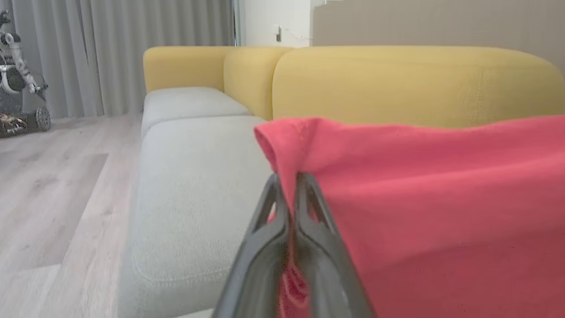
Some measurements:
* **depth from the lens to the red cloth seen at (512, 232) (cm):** 11.5
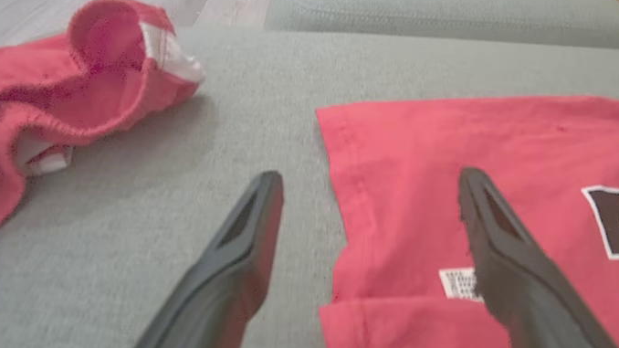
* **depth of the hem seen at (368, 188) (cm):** 23.6
